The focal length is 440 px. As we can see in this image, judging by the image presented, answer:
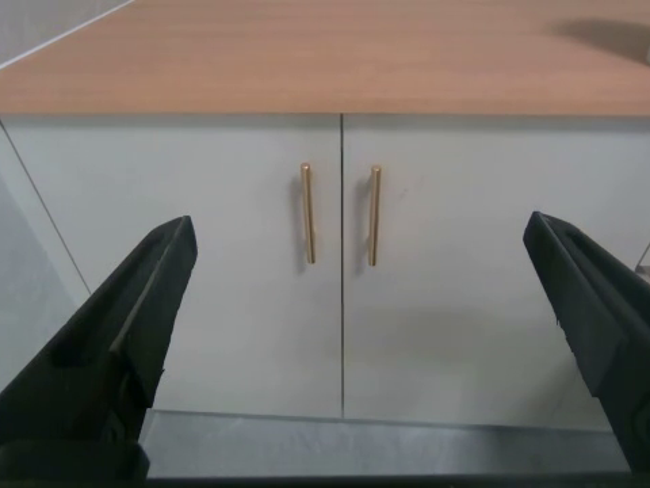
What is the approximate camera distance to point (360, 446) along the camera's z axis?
100.7 cm

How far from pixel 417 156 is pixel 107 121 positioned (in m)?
0.37

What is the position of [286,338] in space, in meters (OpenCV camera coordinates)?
(-0.067, 0.164, 0.777)

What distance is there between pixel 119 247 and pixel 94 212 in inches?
2.53

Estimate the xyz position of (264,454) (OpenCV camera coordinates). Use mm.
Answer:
(-137, 479, 1005)

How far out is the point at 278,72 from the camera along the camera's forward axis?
54.9 centimetres

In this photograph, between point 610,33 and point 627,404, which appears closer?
point 627,404

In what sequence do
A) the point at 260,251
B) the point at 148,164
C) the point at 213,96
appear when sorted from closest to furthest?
the point at 213,96 → the point at 148,164 → the point at 260,251

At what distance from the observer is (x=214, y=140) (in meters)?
0.53

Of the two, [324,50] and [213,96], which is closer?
[213,96]

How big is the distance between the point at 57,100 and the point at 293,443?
838 mm

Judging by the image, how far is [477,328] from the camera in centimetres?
73.0

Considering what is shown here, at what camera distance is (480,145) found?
514mm

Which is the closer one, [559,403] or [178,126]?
[178,126]

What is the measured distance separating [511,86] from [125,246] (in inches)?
21.82

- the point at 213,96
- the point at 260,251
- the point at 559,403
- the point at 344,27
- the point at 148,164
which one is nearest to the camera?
the point at 213,96

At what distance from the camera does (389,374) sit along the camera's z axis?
0.83 m

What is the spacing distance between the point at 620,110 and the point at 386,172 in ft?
0.84

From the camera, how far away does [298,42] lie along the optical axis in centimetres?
66.4

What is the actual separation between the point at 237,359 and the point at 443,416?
1.465 ft

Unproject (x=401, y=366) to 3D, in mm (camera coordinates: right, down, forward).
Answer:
(141, 226, 815)

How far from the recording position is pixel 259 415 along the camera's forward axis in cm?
105.5

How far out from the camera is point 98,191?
59.3 centimetres
